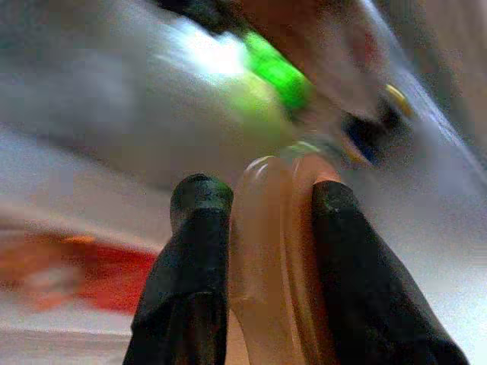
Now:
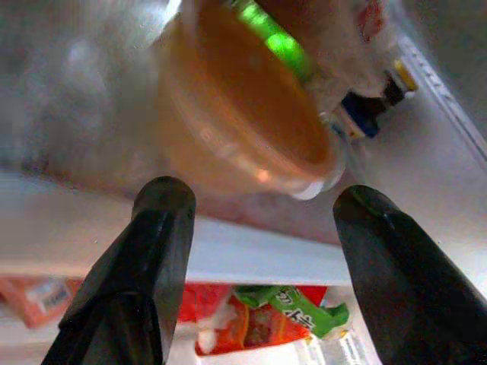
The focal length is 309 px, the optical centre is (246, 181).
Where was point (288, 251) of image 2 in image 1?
hidden
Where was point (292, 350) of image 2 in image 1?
out of view
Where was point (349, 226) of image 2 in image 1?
on the gripper
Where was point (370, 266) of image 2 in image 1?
on the gripper
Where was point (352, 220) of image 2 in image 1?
on the gripper
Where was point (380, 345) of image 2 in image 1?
on the gripper
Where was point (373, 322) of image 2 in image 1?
on the gripper
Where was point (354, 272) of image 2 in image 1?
on the gripper
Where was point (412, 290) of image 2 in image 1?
on the gripper
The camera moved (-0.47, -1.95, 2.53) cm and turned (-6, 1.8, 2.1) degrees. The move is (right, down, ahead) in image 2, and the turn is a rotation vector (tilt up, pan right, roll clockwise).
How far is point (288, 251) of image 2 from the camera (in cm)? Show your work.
In image 1: hidden, so can't triangulate
Depth by eye: about 18.6 cm
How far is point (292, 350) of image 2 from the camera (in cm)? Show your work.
In image 1: out of view, so can't triangulate
Depth by eye: about 51.8 cm
